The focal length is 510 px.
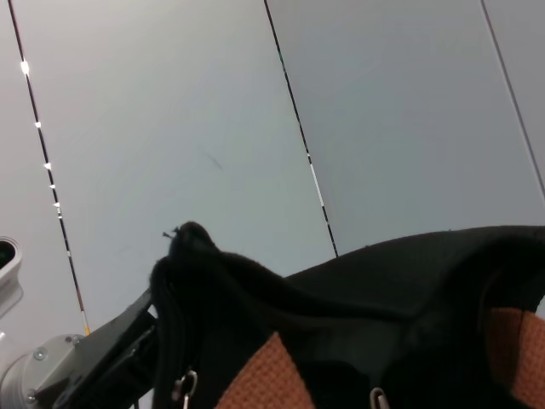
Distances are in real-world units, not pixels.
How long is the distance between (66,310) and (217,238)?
241 mm

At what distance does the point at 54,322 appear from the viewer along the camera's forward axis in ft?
2.34

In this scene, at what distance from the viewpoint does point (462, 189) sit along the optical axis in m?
0.64

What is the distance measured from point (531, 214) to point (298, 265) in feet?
1.32

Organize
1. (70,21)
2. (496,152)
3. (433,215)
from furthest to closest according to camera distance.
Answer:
(70,21)
(433,215)
(496,152)

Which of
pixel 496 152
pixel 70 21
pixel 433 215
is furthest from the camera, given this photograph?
pixel 70 21

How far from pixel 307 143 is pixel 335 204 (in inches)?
4.88

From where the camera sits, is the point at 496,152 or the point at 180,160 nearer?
the point at 496,152

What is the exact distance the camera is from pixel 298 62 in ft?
2.95

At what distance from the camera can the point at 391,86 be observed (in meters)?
0.71

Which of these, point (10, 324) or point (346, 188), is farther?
point (346, 188)

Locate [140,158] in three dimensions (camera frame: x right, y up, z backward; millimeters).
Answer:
(-213, 74, -800)

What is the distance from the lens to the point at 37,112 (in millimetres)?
755

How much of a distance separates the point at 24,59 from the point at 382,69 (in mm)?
518

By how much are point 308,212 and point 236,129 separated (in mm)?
190

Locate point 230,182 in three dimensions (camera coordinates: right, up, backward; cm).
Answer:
(-7.9, 3.8, -85.2)

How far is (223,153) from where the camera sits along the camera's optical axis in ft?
2.81

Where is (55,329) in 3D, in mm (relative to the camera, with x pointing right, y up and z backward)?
(-304, -169, -712)

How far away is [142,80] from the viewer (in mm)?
826

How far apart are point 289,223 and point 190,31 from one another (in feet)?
1.20

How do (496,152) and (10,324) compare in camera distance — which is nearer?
(496,152)

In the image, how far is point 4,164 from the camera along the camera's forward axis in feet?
2.37

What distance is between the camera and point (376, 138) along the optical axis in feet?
2.49
